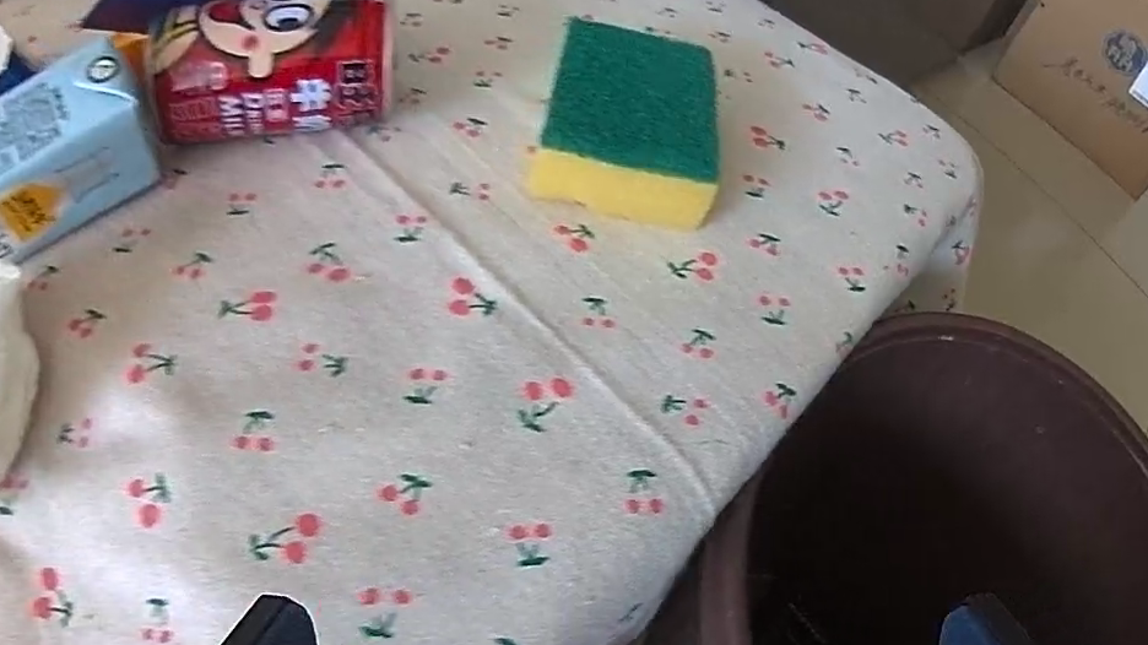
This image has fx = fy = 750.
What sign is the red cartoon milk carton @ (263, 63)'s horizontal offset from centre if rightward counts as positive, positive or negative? negative
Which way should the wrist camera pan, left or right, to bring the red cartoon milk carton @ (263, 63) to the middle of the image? left
